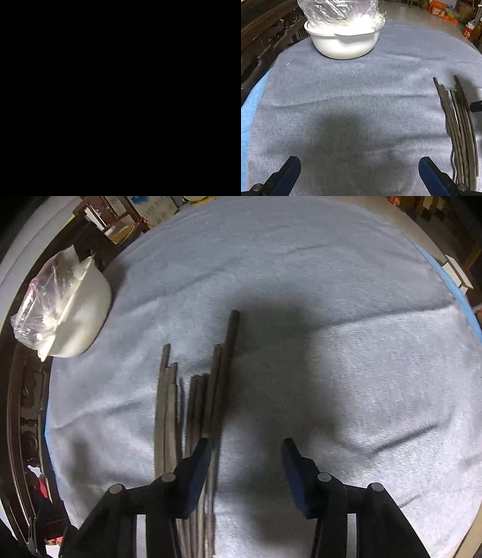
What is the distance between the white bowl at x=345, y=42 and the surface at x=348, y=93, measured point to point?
Roughly 10.9 centimetres.
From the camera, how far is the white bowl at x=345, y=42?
Roughly 27.2 centimetres.
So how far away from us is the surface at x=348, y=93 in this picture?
Roughly 26.7 centimetres.
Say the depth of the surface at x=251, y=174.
Roughly 14.4 centimetres.
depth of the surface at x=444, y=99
Roughly 25.7 centimetres.
